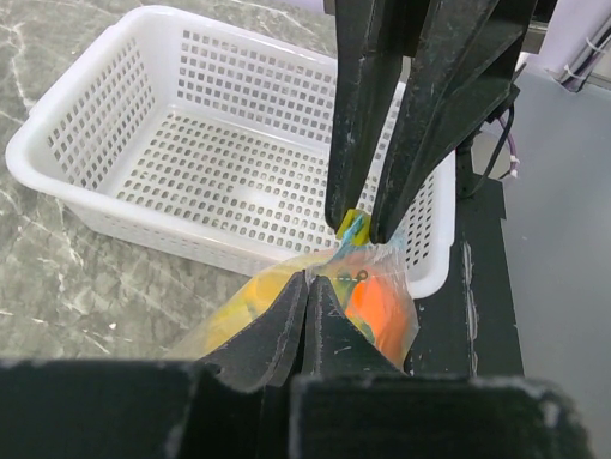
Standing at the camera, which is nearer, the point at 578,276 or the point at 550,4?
the point at 550,4

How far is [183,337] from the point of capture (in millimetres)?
401

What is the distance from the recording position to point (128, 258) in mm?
435

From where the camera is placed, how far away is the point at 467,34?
10.8 cm

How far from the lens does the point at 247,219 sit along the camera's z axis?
49.0cm

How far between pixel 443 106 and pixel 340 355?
7.5 centimetres

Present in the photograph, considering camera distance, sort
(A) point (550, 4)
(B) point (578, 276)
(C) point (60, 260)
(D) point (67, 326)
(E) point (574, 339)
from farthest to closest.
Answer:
(B) point (578, 276) → (E) point (574, 339) → (C) point (60, 260) → (D) point (67, 326) → (A) point (550, 4)

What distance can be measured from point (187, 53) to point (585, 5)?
635 millimetres

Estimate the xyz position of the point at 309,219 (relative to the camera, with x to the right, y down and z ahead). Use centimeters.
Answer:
(0.5, -1.0, 49.9)

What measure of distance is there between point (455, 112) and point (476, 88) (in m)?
0.012

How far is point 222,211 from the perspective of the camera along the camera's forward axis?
1.605 feet

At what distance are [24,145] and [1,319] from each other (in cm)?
14.0

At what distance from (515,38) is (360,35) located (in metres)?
0.054

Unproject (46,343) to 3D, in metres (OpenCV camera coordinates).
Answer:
(-0.203, 0.089, 0.377)

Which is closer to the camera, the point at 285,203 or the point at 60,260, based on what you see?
the point at 60,260

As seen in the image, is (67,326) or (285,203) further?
(285,203)

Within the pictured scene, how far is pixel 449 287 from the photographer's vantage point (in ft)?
1.594

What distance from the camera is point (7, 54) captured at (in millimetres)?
554

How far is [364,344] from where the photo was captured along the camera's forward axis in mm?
90

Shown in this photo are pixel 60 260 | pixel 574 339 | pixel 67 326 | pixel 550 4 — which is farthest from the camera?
pixel 574 339

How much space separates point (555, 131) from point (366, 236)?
694 millimetres

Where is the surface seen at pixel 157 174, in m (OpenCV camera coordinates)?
(-0.153, -0.057, 0.495)

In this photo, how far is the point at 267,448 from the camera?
2.14 inches
